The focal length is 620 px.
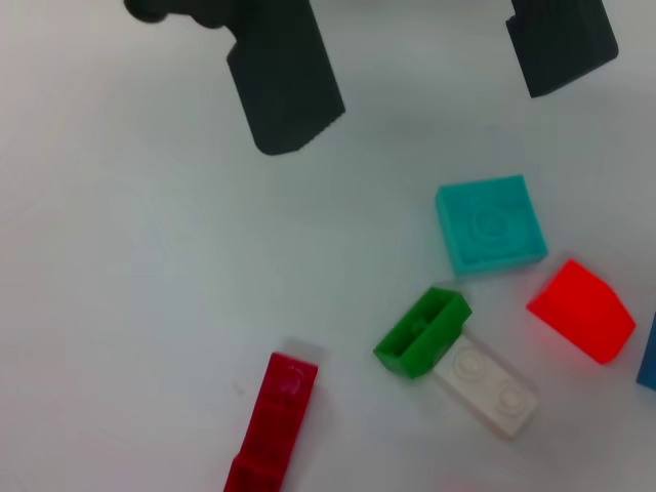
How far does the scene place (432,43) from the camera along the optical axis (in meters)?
0.265

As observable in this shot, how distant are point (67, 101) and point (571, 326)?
0.668ft

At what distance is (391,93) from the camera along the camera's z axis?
10.00 inches

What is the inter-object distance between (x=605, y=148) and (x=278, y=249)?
137 mm

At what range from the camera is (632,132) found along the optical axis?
0.832ft

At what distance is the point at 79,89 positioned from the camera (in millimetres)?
245

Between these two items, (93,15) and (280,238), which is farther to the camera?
(93,15)

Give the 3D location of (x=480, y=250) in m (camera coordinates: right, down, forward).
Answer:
(0.051, 0.000, 0.218)

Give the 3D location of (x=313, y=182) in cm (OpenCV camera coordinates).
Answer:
(-0.8, -2.5, 23.6)

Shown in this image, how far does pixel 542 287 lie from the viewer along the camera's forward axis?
22.1cm

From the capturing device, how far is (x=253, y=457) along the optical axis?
0.189m

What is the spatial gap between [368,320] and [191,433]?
0.226ft

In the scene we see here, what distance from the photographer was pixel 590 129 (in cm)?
25.3

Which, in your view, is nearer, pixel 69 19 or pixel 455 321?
pixel 455 321

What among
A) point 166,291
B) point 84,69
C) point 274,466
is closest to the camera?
point 274,466

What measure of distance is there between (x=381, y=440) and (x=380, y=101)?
132mm

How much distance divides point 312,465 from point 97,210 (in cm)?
11.7

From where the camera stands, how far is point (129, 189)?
0.230 meters

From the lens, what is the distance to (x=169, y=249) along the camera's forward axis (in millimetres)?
222

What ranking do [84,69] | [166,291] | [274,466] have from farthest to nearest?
[84,69] > [166,291] > [274,466]

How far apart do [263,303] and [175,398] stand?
42 millimetres

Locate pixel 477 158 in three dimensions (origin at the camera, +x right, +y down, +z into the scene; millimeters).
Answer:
(56, -36, 245)

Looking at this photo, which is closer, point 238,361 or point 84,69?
point 238,361
